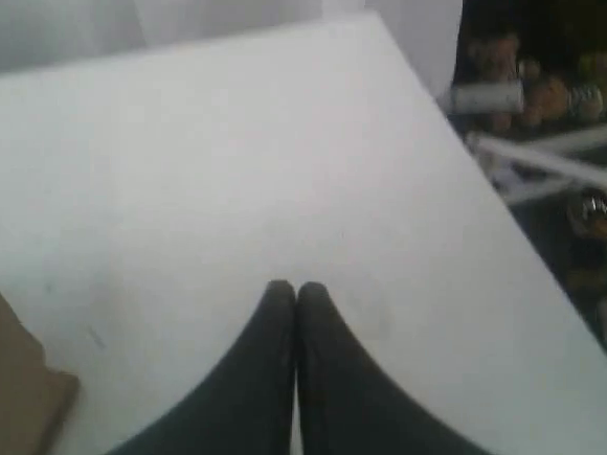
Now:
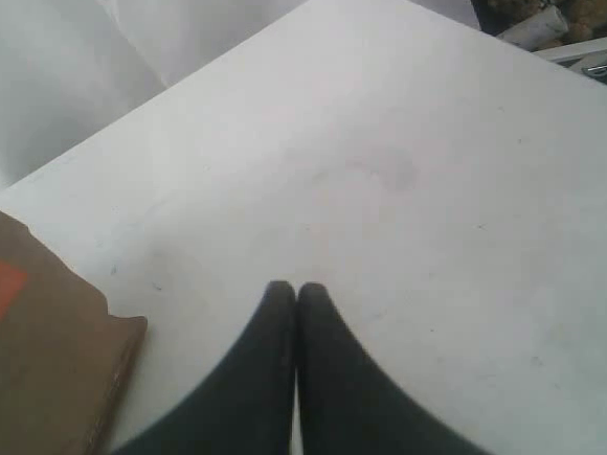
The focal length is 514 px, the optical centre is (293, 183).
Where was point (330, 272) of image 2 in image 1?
hidden
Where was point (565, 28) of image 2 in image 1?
[521, 108]
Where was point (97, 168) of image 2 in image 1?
[46, 124]
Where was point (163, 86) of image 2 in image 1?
[146, 44]
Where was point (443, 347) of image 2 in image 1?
out of view
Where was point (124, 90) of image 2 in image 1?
[97, 30]
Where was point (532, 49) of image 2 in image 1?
[486, 112]
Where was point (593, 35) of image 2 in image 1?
[541, 125]
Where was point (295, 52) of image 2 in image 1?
[302, 89]
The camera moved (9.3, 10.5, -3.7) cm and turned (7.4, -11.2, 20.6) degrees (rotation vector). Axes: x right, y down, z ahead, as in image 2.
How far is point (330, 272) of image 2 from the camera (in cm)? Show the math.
In image 1: hidden, so can't triangulate
Depth ≈ 33.6 cm
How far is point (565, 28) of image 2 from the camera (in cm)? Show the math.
In image 1: (521, 108)
Lens distortion: small
With the camera's turn undone = (521, 108) rotated by (-7.4, 11.2, -20.6) degrees = (611, 69)
Shift in x = 611 - 565 = 46 px
Pixels from centre = 611 - 293 = 318 px
Depth = (focal length * move right - pixels from centre * move ahead) / shift = (514 * 9.3 - 318 * (-3.7)) / 46 = (4780.2 - (-1176.6)) / 46 = 5956.8 / 46 = 129.5 cm
